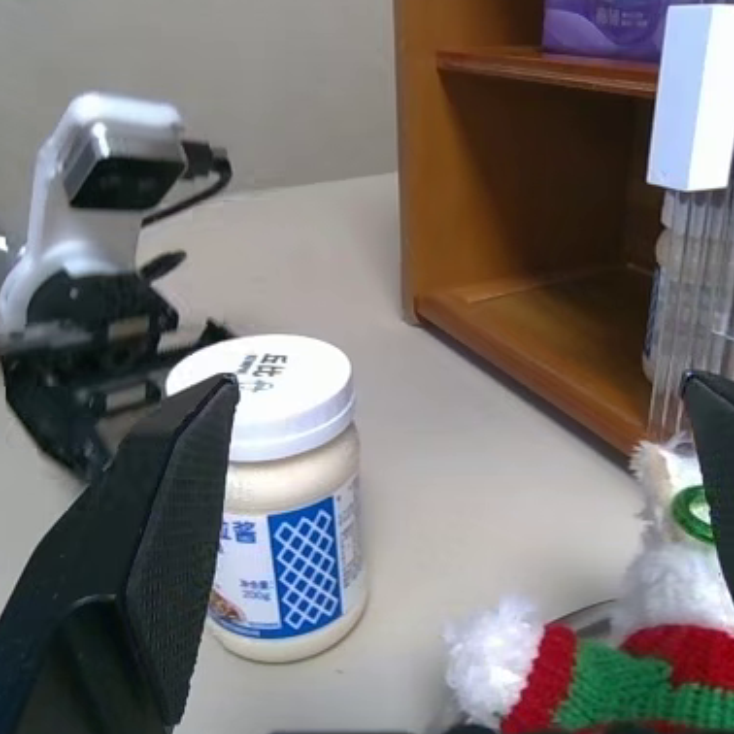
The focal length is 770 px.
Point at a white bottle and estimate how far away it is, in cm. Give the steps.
Location: (290, 567)
Edges: (250, 336), (309, 655)
Apparent size = √((309 - 250)² + (655 - 336)²) = 324 px
True size ≈ 10.7 cm
Depth = focal length · true size / apparent size = 770 · 10.7 / 324 = 25.4 cm
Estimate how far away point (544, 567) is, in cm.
29.7
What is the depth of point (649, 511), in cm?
19.0
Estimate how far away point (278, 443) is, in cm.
21.7
